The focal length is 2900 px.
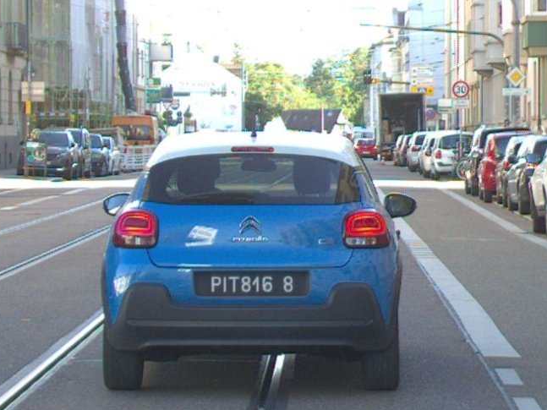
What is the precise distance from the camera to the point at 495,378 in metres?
17.6

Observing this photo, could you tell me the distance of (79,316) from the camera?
2306cm

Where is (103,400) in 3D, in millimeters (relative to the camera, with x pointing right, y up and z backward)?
(-945, -1080, -16175)

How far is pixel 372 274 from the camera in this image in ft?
51.2

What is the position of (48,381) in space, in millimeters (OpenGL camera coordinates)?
(-1342, -1049, -17422)

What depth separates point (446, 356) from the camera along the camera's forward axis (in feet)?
63.1

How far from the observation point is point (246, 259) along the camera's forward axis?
614 inches

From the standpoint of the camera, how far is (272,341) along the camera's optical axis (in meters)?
15.6

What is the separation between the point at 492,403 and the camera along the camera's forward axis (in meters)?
16.0

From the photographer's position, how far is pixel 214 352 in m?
15.6

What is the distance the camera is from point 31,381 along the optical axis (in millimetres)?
17560
